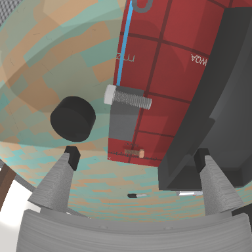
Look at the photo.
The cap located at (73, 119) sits 11.7 cm from the camera.
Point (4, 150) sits 23.1 cm from the camera.
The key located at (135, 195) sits 26.5 cm from the camera.
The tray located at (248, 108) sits 10.5 cm from the camera.
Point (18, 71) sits 11.0 cm from the camera.
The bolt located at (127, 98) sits 10.9 cm from the camera.
